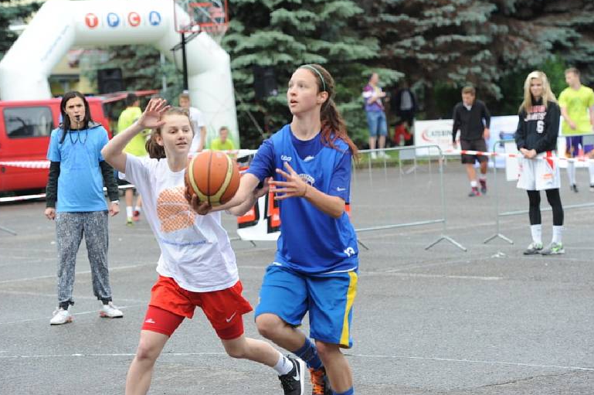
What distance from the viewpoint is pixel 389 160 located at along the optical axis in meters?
14.4

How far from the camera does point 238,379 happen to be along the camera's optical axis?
6840 mm

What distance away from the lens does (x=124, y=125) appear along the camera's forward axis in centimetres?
1761

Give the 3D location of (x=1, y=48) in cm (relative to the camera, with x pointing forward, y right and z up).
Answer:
(3047, -825, 417)

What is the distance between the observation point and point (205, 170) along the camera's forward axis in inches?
212

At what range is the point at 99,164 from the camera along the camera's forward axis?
923 centimetres

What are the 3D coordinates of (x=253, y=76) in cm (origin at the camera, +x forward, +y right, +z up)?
(2899, -115, 321)

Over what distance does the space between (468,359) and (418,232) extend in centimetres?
801

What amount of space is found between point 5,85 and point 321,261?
2040cm

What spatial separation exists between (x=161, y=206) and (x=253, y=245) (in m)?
8.20

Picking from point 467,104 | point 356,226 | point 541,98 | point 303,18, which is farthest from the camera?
point 303,18

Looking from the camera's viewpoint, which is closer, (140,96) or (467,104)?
(467,104)

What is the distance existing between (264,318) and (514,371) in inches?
81.3

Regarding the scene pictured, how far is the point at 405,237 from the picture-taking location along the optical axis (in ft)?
48.1

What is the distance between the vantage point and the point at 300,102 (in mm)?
5623

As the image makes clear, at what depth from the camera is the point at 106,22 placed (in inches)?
1024

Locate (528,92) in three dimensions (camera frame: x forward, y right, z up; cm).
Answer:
(1204, 256, 116)

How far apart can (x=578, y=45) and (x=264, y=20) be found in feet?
37.7

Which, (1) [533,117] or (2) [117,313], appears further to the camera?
(1) [533,117]

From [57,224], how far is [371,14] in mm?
25867

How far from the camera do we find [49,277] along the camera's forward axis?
12141mm

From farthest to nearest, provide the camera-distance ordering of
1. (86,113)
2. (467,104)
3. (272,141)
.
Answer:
1. (467,104)
2. (86,113)
3. (272,141)

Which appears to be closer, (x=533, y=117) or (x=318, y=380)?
(x=318, y=380)
